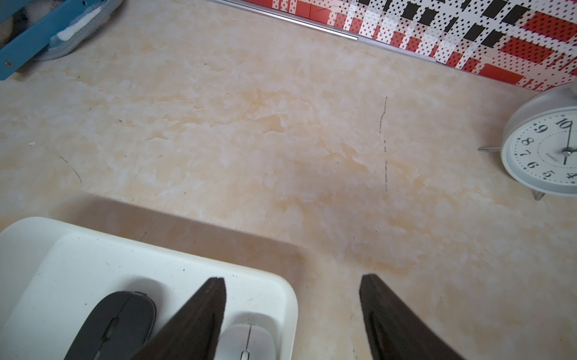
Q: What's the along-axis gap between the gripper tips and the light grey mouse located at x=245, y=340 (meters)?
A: 0.038 m
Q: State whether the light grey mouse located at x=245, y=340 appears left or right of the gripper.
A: left
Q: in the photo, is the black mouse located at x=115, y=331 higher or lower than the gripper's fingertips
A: lower
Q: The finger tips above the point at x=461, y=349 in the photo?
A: yes
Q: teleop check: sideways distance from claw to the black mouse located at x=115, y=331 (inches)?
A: 5.7 in to the left
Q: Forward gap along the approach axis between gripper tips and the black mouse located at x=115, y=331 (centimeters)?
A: 3.3 cm
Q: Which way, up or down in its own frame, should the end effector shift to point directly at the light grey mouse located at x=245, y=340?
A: down
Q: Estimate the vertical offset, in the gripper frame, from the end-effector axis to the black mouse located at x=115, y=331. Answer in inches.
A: 3.7 in down
